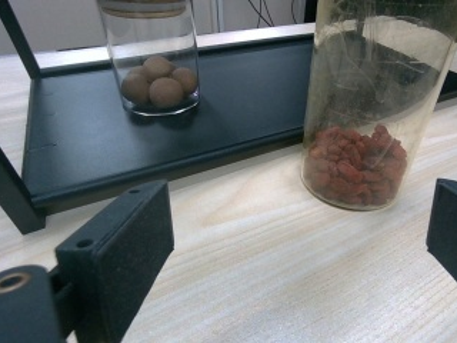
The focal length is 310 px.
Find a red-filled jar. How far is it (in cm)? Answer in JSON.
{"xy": [362, 122], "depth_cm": 14.9}
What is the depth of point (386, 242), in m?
0.162
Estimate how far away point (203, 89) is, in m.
0.281
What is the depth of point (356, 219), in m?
0.174
